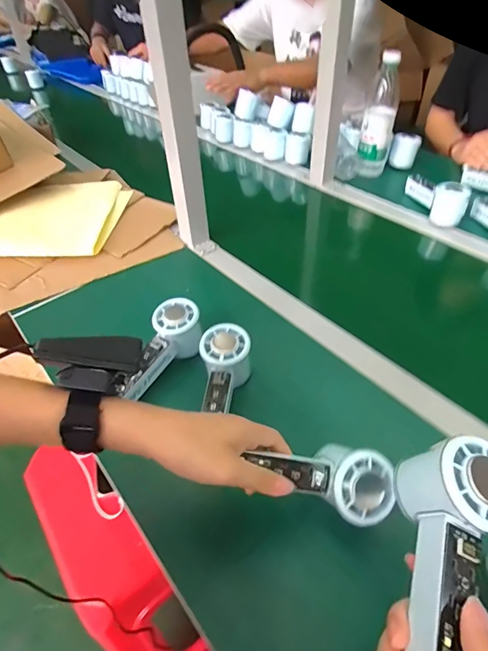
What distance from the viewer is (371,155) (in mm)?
828

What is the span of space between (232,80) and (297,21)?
524mm

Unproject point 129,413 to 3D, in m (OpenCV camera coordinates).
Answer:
(-0.082, 0.063, 0.277)

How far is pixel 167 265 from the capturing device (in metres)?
0.69

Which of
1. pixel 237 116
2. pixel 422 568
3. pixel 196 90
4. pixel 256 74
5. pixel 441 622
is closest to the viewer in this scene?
pixel 441 622

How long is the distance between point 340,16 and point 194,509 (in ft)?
2.52

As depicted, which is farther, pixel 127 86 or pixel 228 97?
pixel 127 86

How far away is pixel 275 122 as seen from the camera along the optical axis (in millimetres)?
946

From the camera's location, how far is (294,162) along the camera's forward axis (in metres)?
0.92

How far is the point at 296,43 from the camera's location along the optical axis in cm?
141.2

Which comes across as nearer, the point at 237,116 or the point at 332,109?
the point at 332,109

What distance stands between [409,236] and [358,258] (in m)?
0.14

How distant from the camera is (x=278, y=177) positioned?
986mm

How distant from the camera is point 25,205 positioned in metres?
0.76

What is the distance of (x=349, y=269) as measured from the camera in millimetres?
1045

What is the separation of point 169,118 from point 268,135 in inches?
17.06

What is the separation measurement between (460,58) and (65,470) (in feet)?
4.06

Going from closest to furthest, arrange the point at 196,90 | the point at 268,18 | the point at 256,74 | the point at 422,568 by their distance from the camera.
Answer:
1. the point at 422,568
2. the point at 256,74
3. the point at 196,90
4. the point at 268,18

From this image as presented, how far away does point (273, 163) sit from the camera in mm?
957

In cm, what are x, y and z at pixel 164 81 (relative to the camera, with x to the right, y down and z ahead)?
(-10.7, -32.8, 52.4)

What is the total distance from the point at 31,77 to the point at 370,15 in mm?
1290

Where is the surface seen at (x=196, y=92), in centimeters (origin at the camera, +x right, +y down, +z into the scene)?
(-15.6, -77.4, 129.6)

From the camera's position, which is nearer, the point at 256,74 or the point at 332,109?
the point at 332,109
